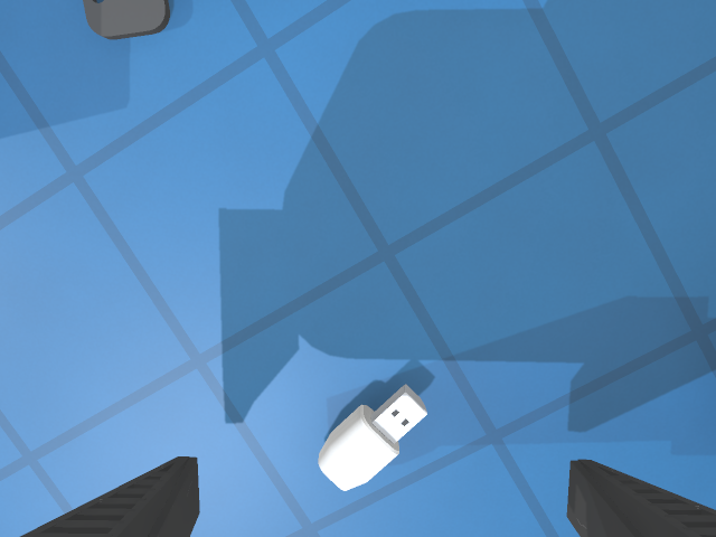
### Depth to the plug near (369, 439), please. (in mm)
Roughly 139 millimeters from the viewpoint.

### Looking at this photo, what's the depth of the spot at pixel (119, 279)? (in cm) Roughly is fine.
Maybe 14 centimeters.

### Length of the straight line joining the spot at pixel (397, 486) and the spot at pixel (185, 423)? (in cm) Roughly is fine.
About 6 centimeters apart.

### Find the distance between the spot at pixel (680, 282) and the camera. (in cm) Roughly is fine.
Somewhere near 15 centimeters.

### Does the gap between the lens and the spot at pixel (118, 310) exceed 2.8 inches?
yes

